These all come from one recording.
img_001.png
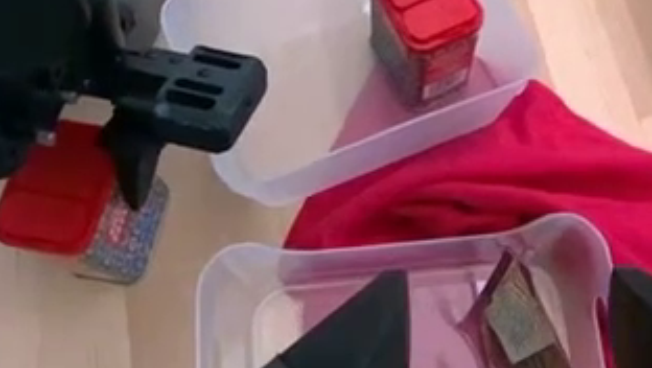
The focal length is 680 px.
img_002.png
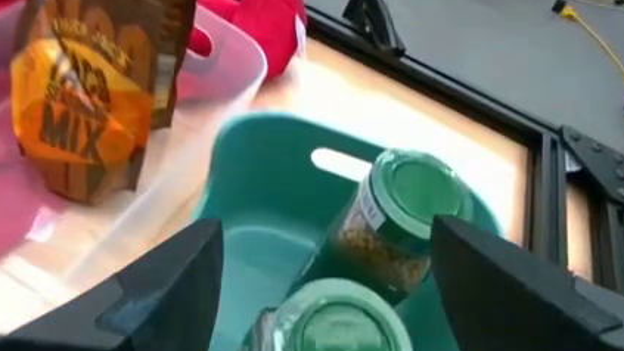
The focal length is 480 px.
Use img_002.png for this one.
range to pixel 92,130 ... 0.219 metres
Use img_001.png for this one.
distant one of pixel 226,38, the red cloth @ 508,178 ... pixel 226,38
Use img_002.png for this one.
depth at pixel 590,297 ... 0.069 metres
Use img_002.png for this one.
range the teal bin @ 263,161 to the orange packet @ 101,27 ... 0.100 metres
